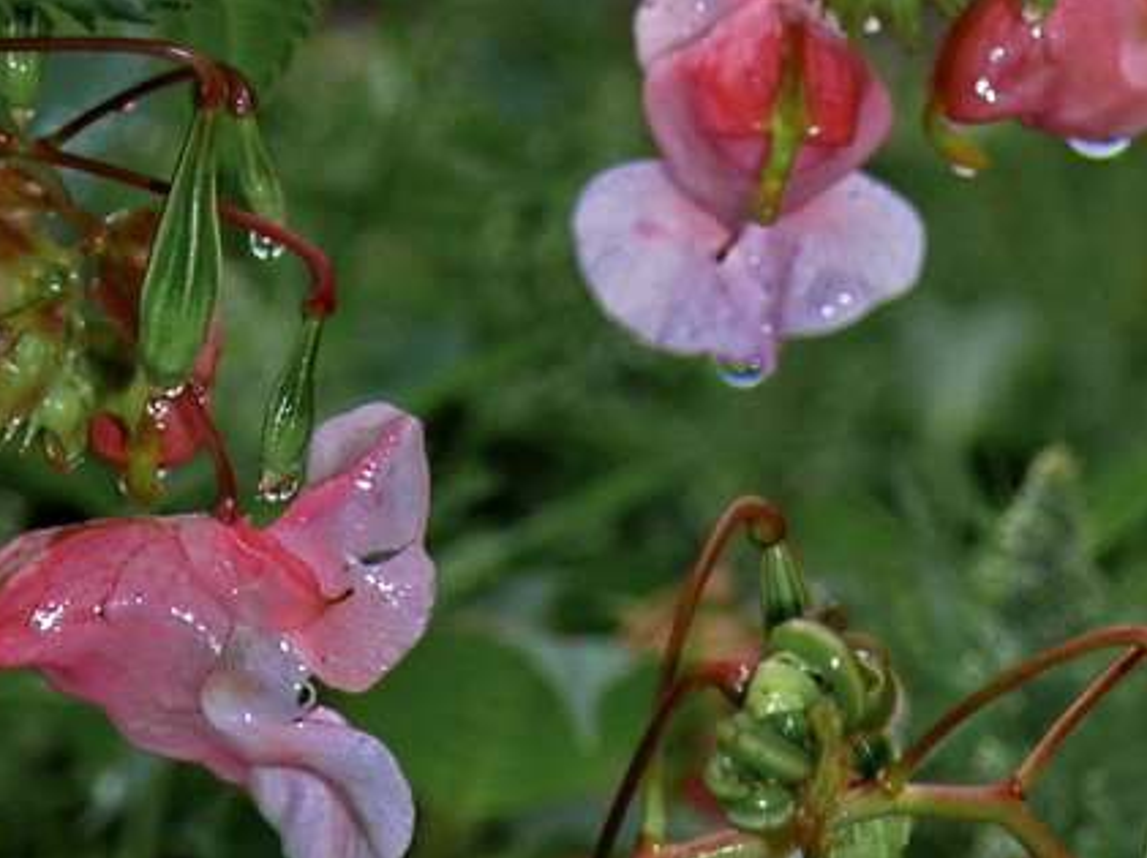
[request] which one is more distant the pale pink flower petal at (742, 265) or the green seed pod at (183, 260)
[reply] Of the pale pink flower petal at (742, 265) and the green seed pod at (183, 260), the one with the larger depth is the pale pink flower petal.
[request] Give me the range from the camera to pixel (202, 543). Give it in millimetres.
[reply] Seen from the camera, pixel (202, 543) lies at a depth of 331 millimetres.
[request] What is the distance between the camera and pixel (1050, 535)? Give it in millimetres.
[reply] From the viewpoint of this photo, pixel (1050, 535) is 455 millimetres away.
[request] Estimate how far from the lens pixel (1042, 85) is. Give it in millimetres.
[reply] From where the picture was taken, pixel (1042, 85) is about 364 millimetres away.
